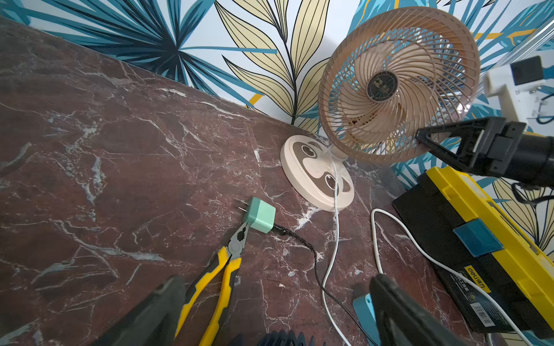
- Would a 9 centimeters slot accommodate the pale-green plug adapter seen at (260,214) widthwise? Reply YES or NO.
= YES
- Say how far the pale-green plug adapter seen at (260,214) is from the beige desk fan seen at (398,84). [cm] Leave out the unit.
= 32.7
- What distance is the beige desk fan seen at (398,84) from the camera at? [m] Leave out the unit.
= 0.350
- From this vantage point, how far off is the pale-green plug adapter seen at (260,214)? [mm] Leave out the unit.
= 309
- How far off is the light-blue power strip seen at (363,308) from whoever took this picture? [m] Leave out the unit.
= 0.310
